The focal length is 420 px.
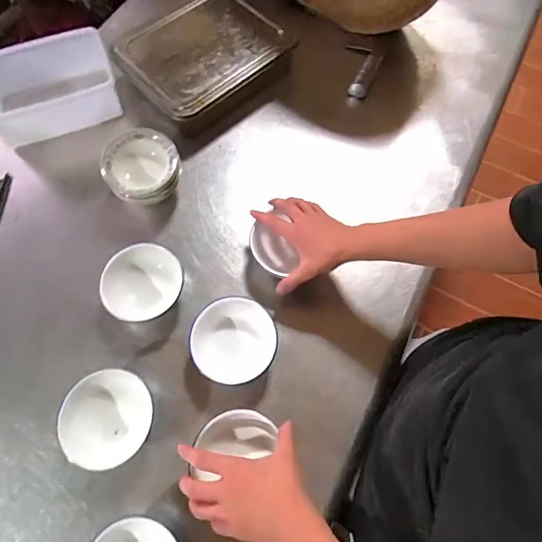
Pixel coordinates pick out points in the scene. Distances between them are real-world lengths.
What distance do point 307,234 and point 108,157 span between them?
325 mm

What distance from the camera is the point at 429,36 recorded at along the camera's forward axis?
2.669 ft

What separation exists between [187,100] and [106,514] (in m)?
0.600

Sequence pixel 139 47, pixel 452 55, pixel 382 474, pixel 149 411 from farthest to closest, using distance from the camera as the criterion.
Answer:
pixel 452 55
pixel 139 47
pixel 149 411
pixel 382 474

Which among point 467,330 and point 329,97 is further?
point 329,97

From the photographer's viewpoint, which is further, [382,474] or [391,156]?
[391,156]

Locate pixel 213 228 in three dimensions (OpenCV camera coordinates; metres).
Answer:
(-0.091, -0.068, 0.656)

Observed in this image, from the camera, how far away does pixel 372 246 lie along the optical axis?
51.4 centimetres

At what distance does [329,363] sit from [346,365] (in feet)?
0.078

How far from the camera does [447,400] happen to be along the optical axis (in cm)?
40.5

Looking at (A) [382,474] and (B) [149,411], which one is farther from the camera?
(B) [149,411]

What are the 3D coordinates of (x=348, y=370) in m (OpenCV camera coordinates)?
(0.103, 0.133, 0.568)

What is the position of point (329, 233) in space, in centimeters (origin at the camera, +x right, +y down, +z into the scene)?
(7.8, -5.0, 55.3)

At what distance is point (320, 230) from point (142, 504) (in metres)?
0.412

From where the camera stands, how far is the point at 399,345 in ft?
2.035

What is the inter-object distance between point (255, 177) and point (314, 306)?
0.822 ft

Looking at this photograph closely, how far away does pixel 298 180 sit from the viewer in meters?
0.770

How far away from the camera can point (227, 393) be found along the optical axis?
56.6cm

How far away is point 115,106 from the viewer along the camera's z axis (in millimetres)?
698

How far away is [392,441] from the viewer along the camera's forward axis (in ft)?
1.541

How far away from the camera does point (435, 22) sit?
2.663 ft

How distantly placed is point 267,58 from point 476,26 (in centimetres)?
46.9

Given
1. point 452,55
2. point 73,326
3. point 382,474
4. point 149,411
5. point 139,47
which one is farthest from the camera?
point 452,55
